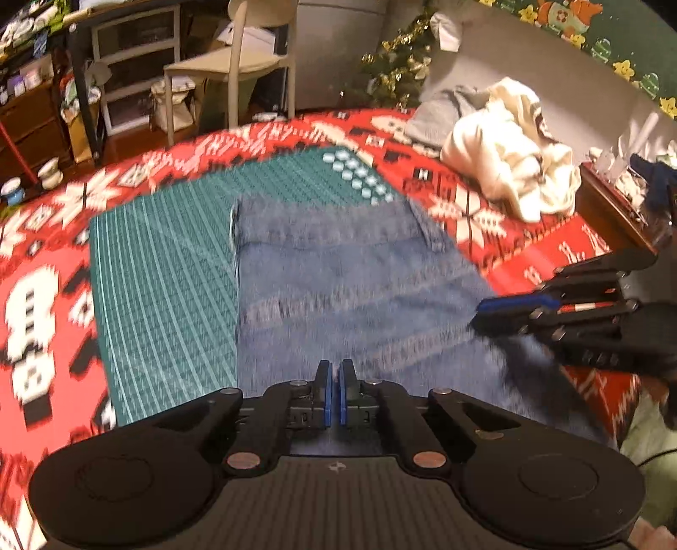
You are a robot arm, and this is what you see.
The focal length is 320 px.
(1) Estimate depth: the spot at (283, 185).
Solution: 29.4 cm.
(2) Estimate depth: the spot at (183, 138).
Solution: 119.6 cm.
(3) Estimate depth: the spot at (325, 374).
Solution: 12.5 cm.
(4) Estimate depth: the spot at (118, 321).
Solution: 18.5 cm.
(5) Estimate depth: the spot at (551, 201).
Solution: 35.5 cm.
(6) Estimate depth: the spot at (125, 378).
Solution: 16.4 cm.
